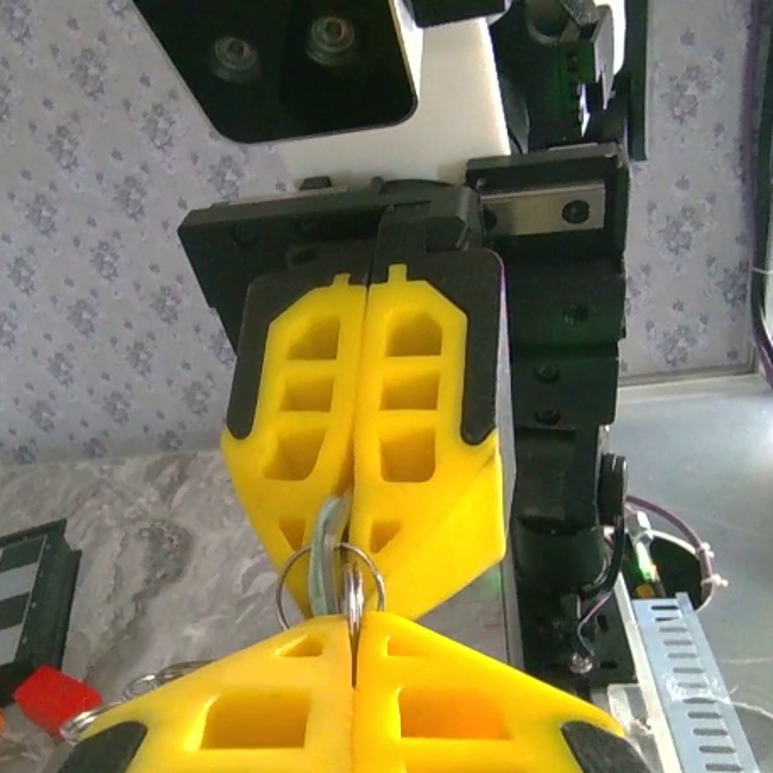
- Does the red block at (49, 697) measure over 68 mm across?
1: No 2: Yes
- 1
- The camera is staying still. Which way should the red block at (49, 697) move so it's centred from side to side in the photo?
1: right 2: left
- 1
